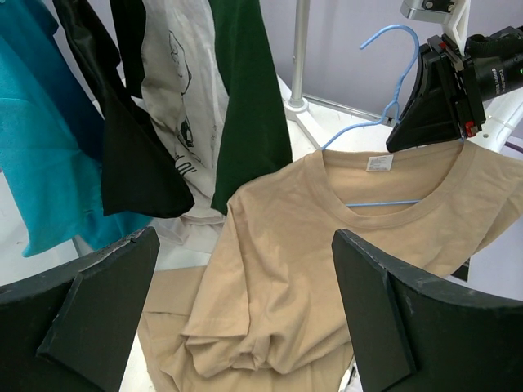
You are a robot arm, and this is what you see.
- the black garment at (142, 183) distance (gripper tips): 0.257 m
- end effector lateral offset to the t-shirt at (267, 310): right by 0.022 m
- TCP advance needed to reach the t-shirt at (267, 310): 0.079 m
